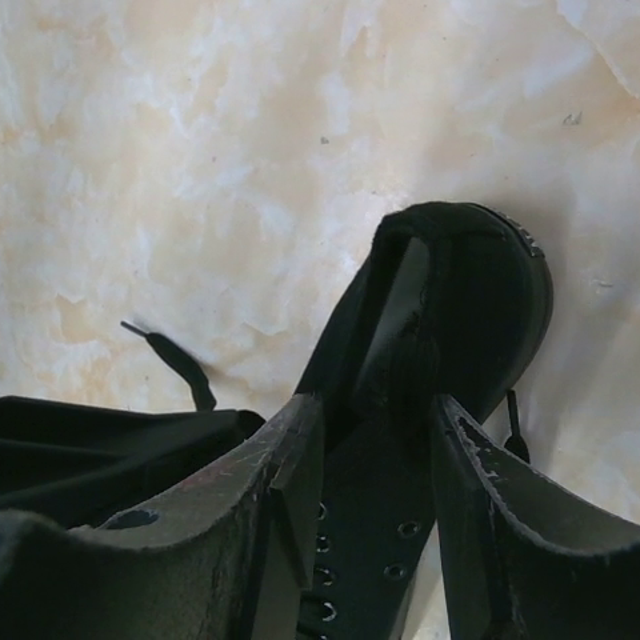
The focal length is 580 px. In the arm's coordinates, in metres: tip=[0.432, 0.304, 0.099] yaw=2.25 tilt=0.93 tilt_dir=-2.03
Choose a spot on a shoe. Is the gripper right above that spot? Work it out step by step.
Shoe: pixel (436, 326)
Going straight down, the gripper lands at: (399, 394)
Gap right in the picture ≈ 0.010 m
Gap up in the picture ≈ 0.020 m
Picture right, in the arm's axes = (cos(yaw), sin(yaw)) = (cos(2.25), sin(2.25)) = (-0.628, 0.778)
Picture up, in the arm's axes = (-sin(yaw), cos(yaw)) = (-0.778, -0.628)
Move = gap right · picture right + gap up · picture up = 0.010 · (-0.628, 0.778) + 0.020 · (-0.778, -0.628) = (-0.022, -0.005) m
New position = tip + move = (0.432, 0.304) + (-0.022, -0.005) = (0.410, 0.299) m
Distance to move = √((-0.022)² + (-0.005)²) = 0.023 m
Lined up (within 0.02 m)? 0.023 ≥ 0.02, so no
